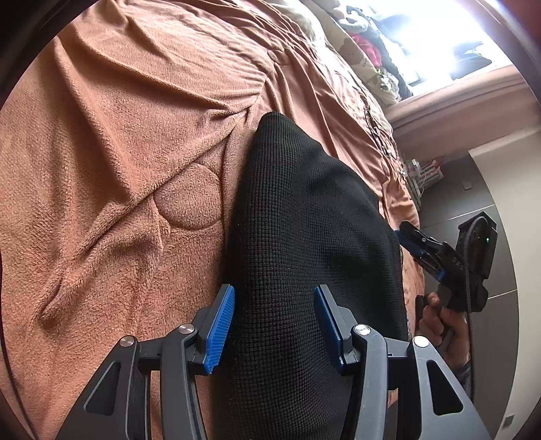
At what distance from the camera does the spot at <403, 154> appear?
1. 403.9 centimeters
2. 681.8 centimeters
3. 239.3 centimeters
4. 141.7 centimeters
4
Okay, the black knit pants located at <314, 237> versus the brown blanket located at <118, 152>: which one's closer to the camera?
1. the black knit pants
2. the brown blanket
2
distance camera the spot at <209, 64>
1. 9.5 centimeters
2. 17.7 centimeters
2
